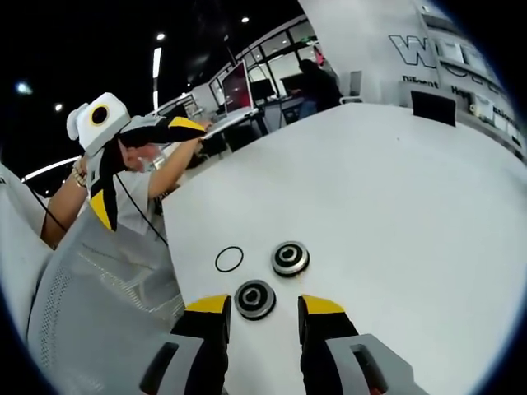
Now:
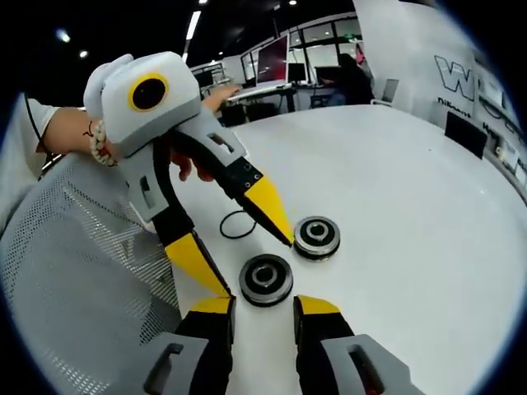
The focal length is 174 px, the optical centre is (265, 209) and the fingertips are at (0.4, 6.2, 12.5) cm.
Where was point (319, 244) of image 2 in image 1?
[291, 265]
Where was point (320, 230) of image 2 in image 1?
[290, 253]
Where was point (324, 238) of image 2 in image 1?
[294, 258]
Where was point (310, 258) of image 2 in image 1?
[286, 277]
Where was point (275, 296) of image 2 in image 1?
[262, 311]
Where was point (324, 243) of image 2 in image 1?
[295, 262]
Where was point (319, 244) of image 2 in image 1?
[290, 265]
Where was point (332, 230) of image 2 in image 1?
[300, 250]
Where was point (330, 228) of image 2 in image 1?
[298, 249]
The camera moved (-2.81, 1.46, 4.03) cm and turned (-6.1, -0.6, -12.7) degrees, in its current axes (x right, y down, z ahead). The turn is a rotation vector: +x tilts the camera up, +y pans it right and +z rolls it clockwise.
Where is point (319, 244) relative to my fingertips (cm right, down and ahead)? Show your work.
Match in image 1: (291, 265)
Lens distortion: small
Without the rotation = (291, 265) rotated by (6.1, 0.6, 12.7) degrees = (281, 250)
Disparity in x = 281 - 319 = -38 px
Pixels from centre = 281 - 265 = 16 px
Depth = (focal length · move right - pixels from centre · move ahead) / disparity = (174 · (-2.81) - 16 · 4.03) / (-38) = (-488.94 - 64.48) / (-38) = -553.42 / (-38) = 14.6 cm
Right of the camera ≈ 4.8 cm
Down from the camera ≈ 3.1 cm
Offset = (right, down, depth) - fingertips = (4.8, 3.1, 14.6) - (0.4, 6.2, 12.5) = (4.4, -3.1, 2.1) cm
Between the fingers? no
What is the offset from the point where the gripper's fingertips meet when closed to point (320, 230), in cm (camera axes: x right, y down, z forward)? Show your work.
Match in image 1: (290, 253)
Lens distortion: small
Without the rotation = (290, 253) rotated by (6.1, 0.6, 12.7) degrees = (283, 238)
Disparity in x = 283 - 320 = -37 px
Pixels from centre = 283 - 265 = 18 px
Depth = (focal length · move right - pixels from centre · move ahead) / disparity = (174 · (-2.81) - 18 · 4.03) / (-37) = (-488.94 - 72.54) / (-37) = -561.48 / (-37) = 15.2 cm
Right of the camera ≈ 5.0 cm
Down from the camera ≈ 1.8 cm
Offset = (right, down, depth) - fingertips = (5.0, 1.8, 15.2) - (0.4, 6.2, 12.5) = (4.6, -4.4, 2.7) cm
Between the fingers? no
